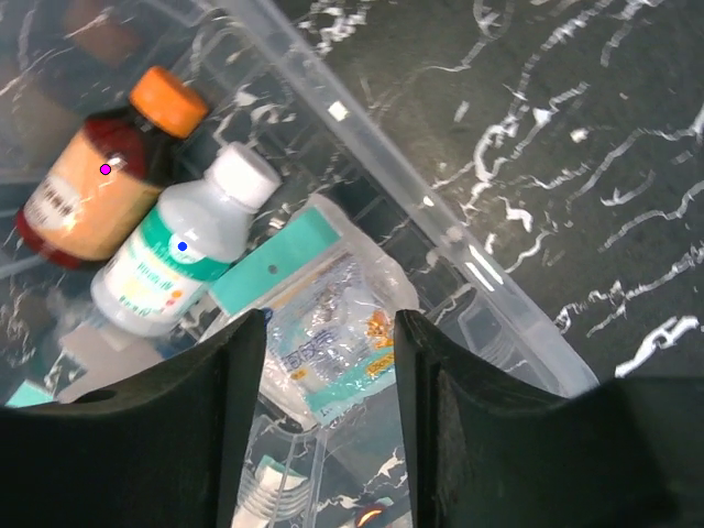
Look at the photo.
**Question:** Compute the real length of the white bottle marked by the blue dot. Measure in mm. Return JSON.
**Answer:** {"answer_mm": 104}

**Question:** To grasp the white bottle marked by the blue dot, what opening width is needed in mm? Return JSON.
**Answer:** {"answer_mm": 43}

